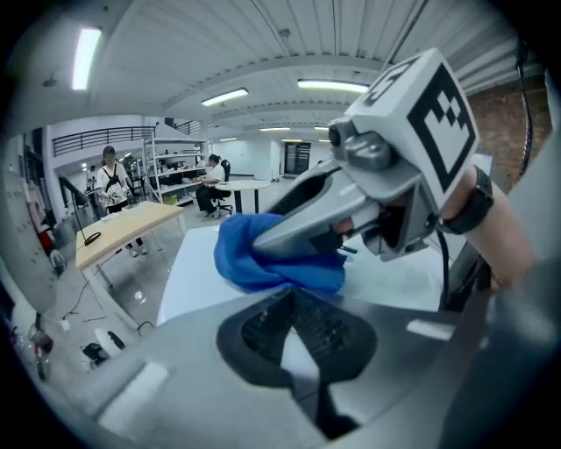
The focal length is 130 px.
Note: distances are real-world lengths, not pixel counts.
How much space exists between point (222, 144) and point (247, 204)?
4261mm

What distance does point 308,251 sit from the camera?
0.113m

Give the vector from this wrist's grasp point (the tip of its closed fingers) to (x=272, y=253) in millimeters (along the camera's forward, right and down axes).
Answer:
(9, -20, -24)

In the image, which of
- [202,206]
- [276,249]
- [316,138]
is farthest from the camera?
[316,138]

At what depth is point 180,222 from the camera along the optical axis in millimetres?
1042

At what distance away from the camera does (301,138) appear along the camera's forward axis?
15.493ft

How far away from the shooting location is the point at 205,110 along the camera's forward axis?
108.65 inches

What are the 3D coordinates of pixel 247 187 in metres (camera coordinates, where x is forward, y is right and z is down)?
(1.967, -0.592, -0.544)

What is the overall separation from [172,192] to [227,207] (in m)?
1.983

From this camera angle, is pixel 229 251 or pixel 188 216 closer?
pixel 229 251

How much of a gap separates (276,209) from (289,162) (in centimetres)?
566.5

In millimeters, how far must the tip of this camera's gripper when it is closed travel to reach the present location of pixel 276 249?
34

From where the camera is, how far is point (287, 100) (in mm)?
2741

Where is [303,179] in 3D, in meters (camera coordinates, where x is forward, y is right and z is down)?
(0.136, 0.019, -0.046)

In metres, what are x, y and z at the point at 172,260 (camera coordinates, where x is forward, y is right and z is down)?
(1.364, -1.472, 0.505)

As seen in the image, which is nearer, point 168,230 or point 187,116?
point 168,230

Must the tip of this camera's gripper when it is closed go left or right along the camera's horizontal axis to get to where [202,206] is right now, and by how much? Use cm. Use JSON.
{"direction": "left", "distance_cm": 178.7}

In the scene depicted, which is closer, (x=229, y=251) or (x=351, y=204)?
(x=351, y=204)

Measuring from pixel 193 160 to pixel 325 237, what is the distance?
726.0cm

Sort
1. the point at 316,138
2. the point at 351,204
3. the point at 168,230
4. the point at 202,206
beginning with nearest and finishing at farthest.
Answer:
1. the point at 351,204
2. the point at 168,230
3. the point at 202,206
4. the point at 316,138

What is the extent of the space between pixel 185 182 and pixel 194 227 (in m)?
2.103

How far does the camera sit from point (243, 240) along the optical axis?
124 millimetres

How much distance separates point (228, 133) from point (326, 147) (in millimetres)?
4372

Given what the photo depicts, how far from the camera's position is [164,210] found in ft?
3.211

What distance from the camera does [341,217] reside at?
96mm

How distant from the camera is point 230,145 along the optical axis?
17.307 feet
